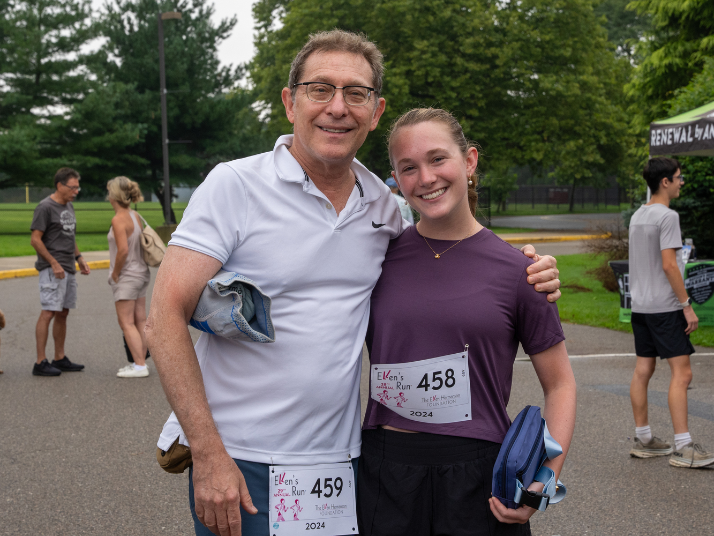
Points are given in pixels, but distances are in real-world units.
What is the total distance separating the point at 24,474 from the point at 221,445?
11.7 feet

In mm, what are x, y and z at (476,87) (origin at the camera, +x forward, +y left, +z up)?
(29075, -4700, 7111)

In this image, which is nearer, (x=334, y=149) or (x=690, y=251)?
(x=334, y=149)

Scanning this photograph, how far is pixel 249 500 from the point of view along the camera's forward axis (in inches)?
75.0

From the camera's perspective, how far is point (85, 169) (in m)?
33.6

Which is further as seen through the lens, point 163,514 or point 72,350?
point 72,350

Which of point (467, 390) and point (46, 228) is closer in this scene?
point (467, 390)

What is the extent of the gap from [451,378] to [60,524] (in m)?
2.95

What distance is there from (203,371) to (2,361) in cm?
728

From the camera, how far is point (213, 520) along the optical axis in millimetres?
1881

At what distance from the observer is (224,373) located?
201cm

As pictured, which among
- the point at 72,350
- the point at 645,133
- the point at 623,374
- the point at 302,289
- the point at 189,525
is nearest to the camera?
the point at 302,289

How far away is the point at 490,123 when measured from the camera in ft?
99.7

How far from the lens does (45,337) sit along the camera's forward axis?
7670 millimetres

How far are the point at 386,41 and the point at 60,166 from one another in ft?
46.7

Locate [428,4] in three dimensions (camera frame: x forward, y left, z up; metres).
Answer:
(28.27, -2.72, 10.08)

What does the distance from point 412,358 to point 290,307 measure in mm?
372

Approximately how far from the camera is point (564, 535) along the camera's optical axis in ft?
12.7

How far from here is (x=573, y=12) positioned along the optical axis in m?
29.2

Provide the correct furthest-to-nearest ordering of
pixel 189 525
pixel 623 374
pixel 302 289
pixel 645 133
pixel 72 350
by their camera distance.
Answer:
pixel 645 133
pixel 72 350
pixel 623 374
pixel 189 525
pixel 302 289

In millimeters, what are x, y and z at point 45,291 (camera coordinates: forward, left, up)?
(7749, 3225, -241)

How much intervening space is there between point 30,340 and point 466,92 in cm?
2251

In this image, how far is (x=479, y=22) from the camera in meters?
28.2
